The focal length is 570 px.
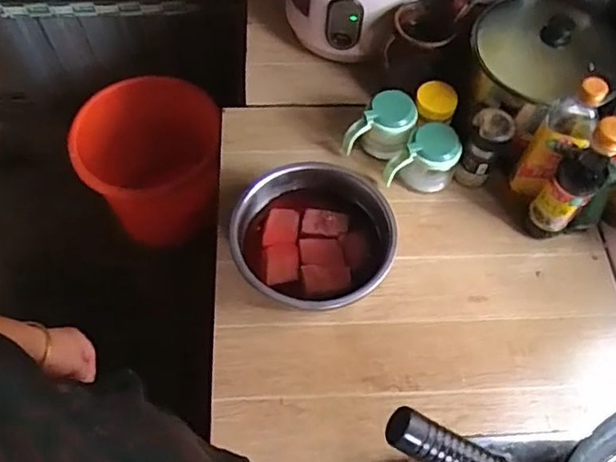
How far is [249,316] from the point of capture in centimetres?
79.5

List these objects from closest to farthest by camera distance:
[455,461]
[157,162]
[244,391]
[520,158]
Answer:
[455,461], [244,391], [520,158], [157,162]

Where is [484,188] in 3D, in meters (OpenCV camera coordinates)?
(0.278, -0.068, 0.906)

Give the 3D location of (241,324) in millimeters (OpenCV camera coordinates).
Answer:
(-92, 129, 790)

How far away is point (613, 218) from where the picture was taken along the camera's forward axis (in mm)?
831

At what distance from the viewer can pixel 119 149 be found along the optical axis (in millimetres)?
1274

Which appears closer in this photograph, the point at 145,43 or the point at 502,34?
the point at 502,34

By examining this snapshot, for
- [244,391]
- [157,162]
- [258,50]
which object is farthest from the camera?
[157,162]

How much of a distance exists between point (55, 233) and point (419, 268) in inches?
43.25

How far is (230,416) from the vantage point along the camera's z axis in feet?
2.42

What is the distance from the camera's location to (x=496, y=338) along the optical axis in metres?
0.80

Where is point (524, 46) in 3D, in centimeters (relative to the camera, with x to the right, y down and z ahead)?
(34.3, -29.2, 90.7)

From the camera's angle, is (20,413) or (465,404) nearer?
(20,413)

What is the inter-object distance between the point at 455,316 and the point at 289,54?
1.749 feet

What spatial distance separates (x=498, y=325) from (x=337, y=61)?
513mm

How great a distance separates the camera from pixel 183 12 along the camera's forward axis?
1.31 metres

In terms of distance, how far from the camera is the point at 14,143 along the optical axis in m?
1.67

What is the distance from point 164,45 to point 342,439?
1.06m

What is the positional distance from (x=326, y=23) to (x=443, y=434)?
27.08 inches

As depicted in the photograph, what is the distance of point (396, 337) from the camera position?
797 mm

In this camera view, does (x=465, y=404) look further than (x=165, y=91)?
No

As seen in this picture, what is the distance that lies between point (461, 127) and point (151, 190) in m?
0.70

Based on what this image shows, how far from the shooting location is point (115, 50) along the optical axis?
1.42 m
